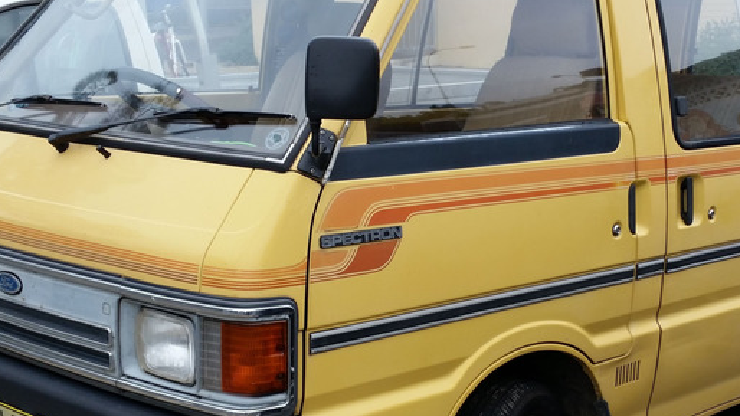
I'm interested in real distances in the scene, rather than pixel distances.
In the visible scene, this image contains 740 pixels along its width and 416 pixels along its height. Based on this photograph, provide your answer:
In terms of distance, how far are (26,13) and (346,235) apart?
13.2ft

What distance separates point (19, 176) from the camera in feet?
11.3

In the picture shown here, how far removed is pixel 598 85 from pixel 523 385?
1.02 meters

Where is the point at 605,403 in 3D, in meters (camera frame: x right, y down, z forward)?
(0.79, 0.66, 3.75)

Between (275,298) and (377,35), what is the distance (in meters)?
0.79

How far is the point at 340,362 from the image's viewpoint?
2944mm

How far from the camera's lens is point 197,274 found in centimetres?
283

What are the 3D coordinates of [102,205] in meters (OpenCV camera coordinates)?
(-0.72, -0.01, 3.13)

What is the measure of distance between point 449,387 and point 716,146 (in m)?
1.54

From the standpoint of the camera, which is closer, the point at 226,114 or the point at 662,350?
the point at 226,114

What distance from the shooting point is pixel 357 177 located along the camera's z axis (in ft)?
9.77

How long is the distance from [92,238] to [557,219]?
1386mm

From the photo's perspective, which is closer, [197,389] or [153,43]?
[197,389]

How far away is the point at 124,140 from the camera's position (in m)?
3.24

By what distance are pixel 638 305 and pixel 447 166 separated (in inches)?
41.2

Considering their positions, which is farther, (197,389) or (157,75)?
(157,75)

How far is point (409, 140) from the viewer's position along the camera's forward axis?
3.16 metres

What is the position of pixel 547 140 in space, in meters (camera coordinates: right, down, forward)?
(0.55, -0.21, 3.49)

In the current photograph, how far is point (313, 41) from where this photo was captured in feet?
9.26

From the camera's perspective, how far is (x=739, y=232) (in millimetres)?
4168

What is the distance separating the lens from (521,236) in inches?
133
